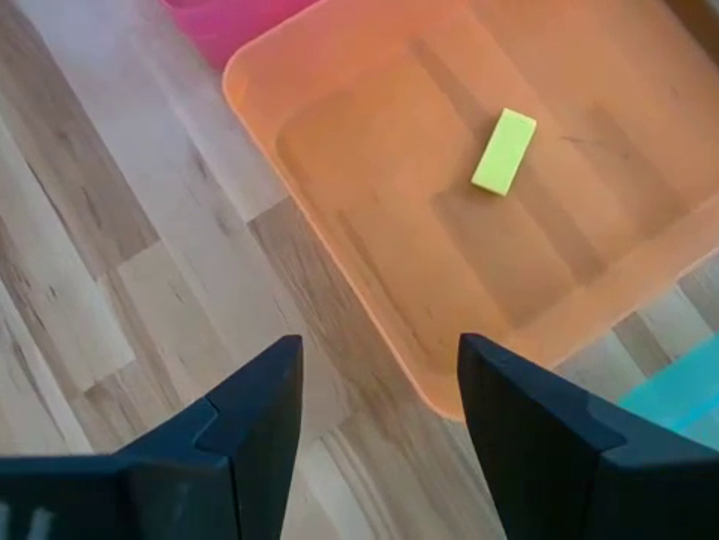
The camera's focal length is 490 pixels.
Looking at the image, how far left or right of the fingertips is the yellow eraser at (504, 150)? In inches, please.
Right by 3.1 in
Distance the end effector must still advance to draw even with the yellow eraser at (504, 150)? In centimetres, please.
Around 17.4 cm
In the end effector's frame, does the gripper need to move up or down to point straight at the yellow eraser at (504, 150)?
Up
